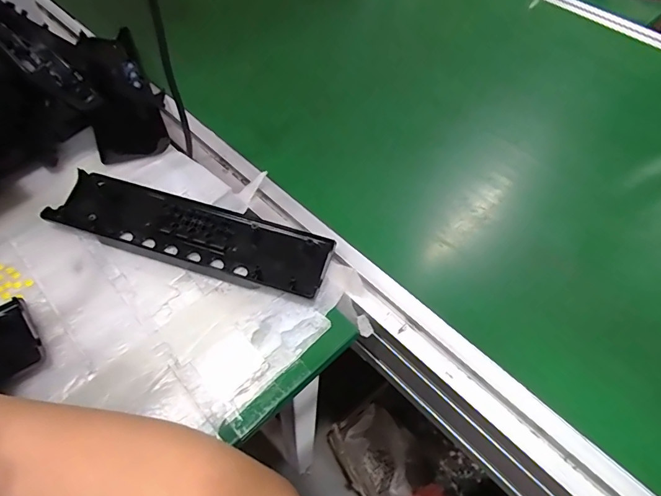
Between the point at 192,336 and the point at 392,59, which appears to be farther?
the point at 392,59

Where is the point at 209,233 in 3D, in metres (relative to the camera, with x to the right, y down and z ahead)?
(-0.108, -0.013, 0.389)

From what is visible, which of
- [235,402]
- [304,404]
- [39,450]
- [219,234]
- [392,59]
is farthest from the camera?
[392,59]

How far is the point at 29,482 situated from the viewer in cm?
19.1

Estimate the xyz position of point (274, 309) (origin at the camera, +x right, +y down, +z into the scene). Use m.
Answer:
(-0.046, 0.050, 0.355)

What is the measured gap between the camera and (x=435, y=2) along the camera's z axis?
1.254 m

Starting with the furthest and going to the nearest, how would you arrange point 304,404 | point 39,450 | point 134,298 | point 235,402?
point 304,404 → point 134,298 → point 235,402 → point 39,450

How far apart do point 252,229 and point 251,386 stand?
138 mm

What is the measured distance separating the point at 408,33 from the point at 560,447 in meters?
1.236

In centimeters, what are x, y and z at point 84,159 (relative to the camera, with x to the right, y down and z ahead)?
(-24.5, -8.9, 43.5)

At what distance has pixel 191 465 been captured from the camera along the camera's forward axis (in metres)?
0.229

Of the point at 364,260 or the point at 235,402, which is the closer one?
the point at 235,402

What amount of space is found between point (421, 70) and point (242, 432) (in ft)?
4.319

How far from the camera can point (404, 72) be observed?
1313 mm

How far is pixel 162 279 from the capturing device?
0.362 m

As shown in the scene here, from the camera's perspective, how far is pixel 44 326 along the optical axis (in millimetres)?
335

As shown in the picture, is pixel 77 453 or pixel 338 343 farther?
pixel 338 343

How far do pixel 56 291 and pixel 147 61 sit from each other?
12.59 inches

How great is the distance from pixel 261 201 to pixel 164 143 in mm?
116

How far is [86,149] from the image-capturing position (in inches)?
17.66

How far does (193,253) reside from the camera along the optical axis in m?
0.376

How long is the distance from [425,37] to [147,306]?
48.73 inches

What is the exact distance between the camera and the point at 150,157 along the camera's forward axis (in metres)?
0.444
